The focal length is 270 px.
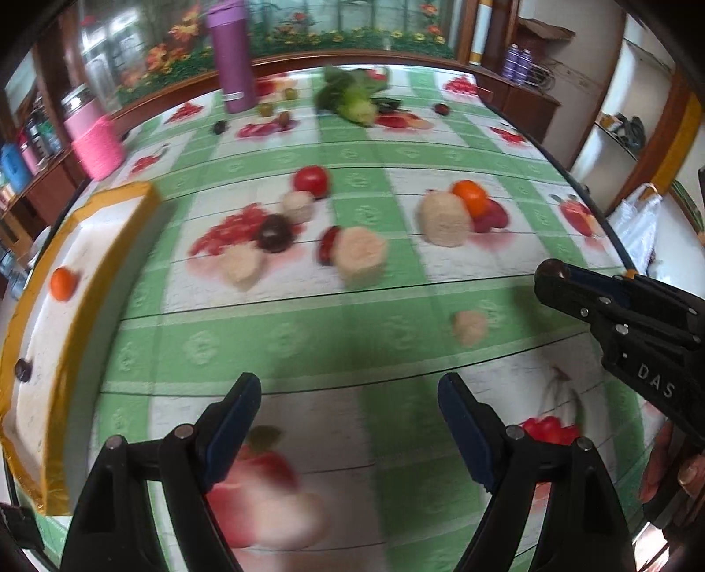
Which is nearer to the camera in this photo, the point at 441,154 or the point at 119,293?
the point at 119,293

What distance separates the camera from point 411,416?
13.6 cm

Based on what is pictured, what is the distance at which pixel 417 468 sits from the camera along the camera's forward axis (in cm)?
12.2

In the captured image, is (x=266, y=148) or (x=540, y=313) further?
(x=266, y=148)

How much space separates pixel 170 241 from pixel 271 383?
16.0 centimetres

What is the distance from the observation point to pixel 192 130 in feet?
1.059

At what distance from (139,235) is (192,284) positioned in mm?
71

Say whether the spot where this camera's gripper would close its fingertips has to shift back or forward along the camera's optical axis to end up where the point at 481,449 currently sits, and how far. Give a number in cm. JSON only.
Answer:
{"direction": "back", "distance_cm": 6.3}

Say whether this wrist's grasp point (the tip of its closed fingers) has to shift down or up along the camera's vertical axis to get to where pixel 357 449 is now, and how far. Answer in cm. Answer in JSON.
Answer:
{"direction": "down", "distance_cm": 4.2}

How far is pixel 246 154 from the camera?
0.862 feet

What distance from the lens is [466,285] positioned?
0.590 ft

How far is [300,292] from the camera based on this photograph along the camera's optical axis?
0.572 ft

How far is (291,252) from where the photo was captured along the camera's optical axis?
0.624 feet

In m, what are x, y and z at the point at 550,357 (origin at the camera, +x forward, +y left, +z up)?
(0.151, -0.144, -0.039)

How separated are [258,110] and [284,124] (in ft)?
0.244

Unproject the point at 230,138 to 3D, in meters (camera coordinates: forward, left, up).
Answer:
(0.289, 0.158, 0.222)

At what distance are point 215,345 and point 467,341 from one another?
0.156 meters

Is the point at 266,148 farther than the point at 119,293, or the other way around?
the point at 266,148

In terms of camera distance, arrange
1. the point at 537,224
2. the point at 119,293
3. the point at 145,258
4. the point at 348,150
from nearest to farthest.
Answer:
the point at 119,293 → the point at 145,258 → the point at 537,224 → the point at 348,150

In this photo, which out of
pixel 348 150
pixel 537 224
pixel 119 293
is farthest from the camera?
pixel 348 150

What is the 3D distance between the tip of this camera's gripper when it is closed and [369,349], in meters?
0.030

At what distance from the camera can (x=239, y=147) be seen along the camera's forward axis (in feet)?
0.898

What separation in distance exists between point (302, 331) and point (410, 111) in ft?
1.260

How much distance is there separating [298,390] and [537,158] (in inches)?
17.59

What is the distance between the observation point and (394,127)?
0.983 feet

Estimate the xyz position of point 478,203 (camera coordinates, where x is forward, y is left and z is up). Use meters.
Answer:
(0.189, -0.104, 0.080)

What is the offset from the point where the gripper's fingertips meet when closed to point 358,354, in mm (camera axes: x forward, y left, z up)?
(24, -6, 5)
